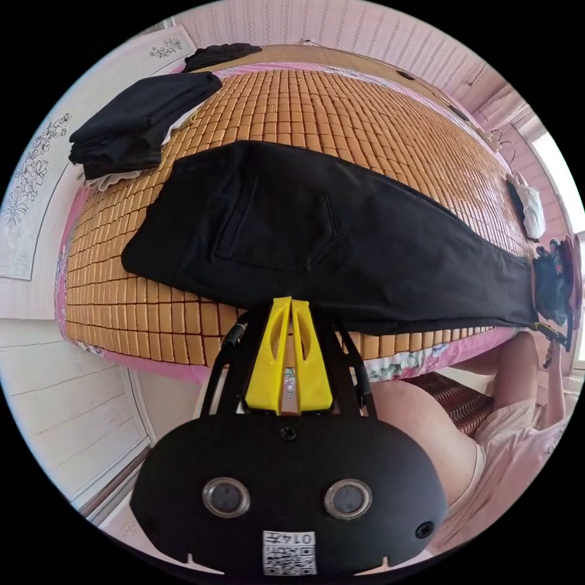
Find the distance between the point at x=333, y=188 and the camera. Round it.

20 centimetres, roughly.

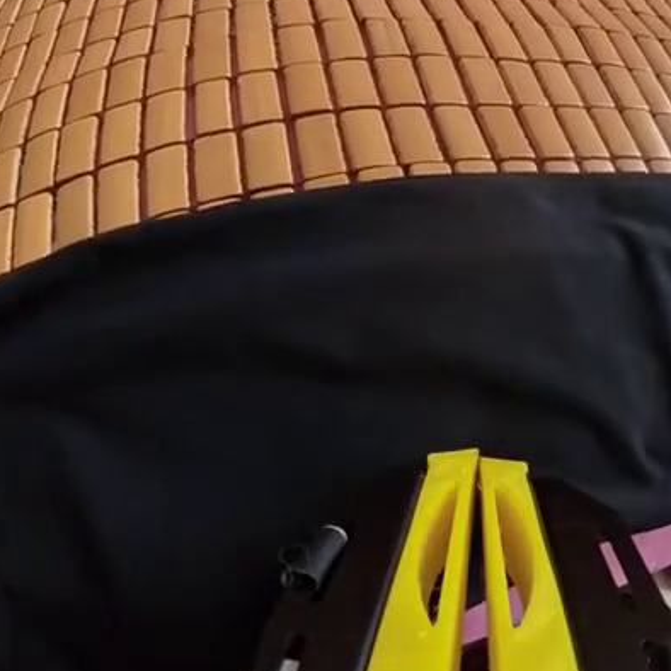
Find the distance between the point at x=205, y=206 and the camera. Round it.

25 centimetres, roughly.

